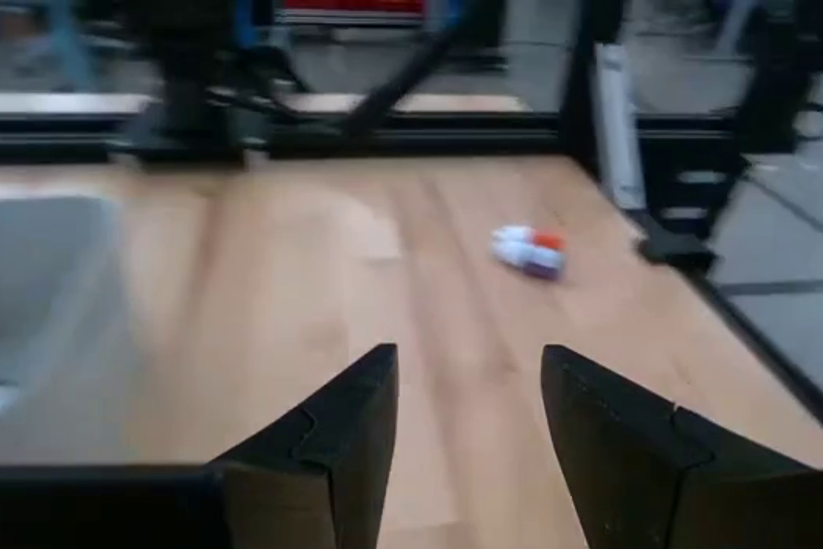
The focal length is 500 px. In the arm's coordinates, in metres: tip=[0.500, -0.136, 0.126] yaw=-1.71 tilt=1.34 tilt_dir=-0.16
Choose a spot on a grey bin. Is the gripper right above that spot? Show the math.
Grey bin: pixel (25, 276)
Going straight down, the gripper lands: below the image
Gap right in the image ~ -0.205 m
Gap up in the image ~ 0.127 m
Image right, in the arm's axes = (cos(yaw), sin(yaw)) = (cos(-1.71), sin(-1.71)) = (-0.139, -0.990)
Image up, in the arm's axes = (-sin(yaw), cos(yaw)) = (0.990, -0.139)
Move = gap right * image right + gap up * image up = -0.205 * (-0.139, -0.990) + 0.127 * (0.990, -0.139) = (0.154, 0.185) m
New position = tip + move = (0.500, -0.136) + (0.154, 0.185) = (0.654, 0.049) m
Length of the move = sqrt(0.154**2 + 0.185**2) = 0.241 m
Lined up (within 0.02 m)? 0.241 >= 0.02, so no
